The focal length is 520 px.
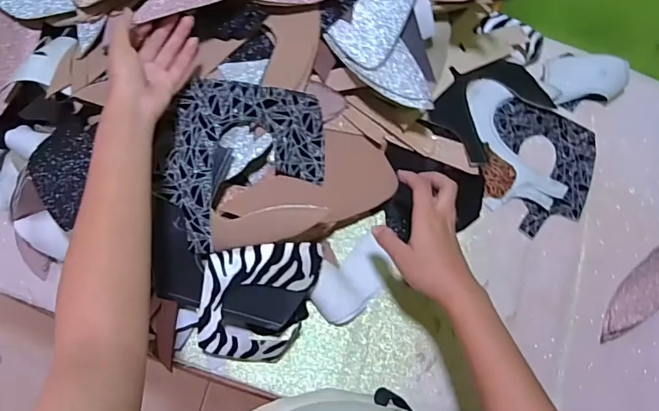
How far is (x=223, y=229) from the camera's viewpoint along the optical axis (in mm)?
529

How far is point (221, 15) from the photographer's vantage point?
21.23 inches

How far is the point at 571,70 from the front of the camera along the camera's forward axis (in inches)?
26.52

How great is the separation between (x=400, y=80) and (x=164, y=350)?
399mm

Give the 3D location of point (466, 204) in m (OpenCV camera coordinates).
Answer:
(0.166, -0.001, 0.614)

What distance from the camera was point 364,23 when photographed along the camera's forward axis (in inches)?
22.13

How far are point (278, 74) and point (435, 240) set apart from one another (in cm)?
24.4

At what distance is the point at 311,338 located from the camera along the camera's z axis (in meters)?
0.584

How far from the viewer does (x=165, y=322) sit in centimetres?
55.3

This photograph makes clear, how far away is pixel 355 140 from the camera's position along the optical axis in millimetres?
608

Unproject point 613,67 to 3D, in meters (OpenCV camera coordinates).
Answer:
(0.415, -0.200, 0.654)

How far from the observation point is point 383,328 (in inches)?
23.23

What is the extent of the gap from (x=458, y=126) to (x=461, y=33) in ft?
0.476

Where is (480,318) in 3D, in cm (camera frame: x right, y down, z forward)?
(13.3, 10.0, 43.6)

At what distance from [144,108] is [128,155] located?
4.9cm

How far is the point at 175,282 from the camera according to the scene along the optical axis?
531 mm
